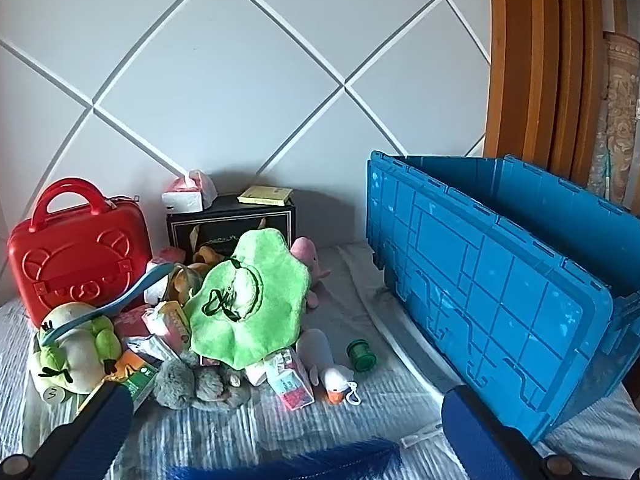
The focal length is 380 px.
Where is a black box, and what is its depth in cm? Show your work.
Position in the image: (218, 226)
Edge pixels: (168, 234), (294, 215)
Size in pixels = sqrt((294 - 168)^2 + (234 - 215)^2) = 127 px
Actual size ≈ 27.5 cm
Depth = focal length * actual size / size in pixels = 380 * 27.5 / 127 = 82.3 cm
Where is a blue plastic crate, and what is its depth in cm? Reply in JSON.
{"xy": [534, 281], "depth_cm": 34.7}
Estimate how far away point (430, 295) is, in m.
0.57
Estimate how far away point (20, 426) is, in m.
0.47
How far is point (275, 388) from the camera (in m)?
0.52
